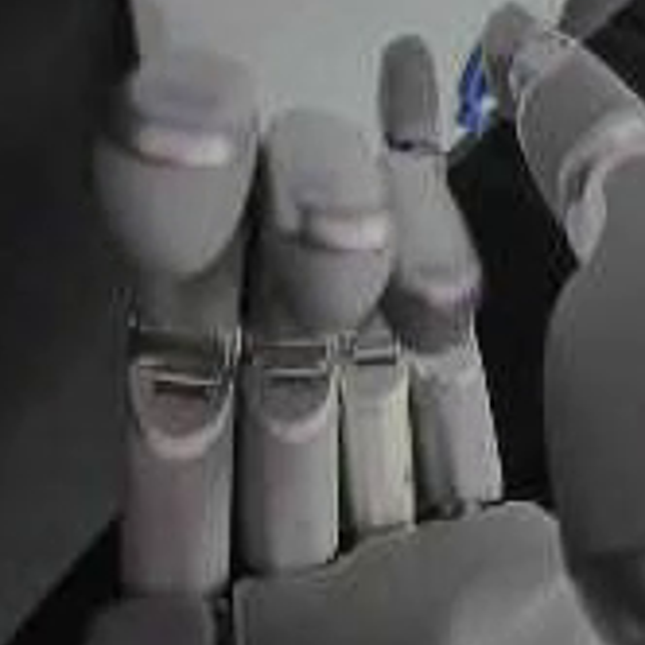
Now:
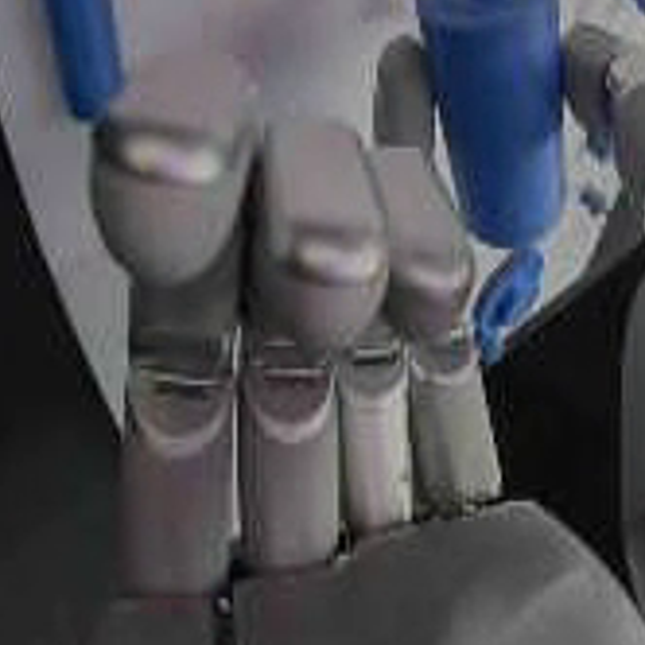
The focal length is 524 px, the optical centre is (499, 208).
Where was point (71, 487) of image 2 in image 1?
[108, 281]
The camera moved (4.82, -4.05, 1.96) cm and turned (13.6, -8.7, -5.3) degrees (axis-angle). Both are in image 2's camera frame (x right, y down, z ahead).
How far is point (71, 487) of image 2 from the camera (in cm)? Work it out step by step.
Same point in image 1: (108, 281)
Lens distortion: too large to triangulate
Estimated depth ≈ 16.1 cm
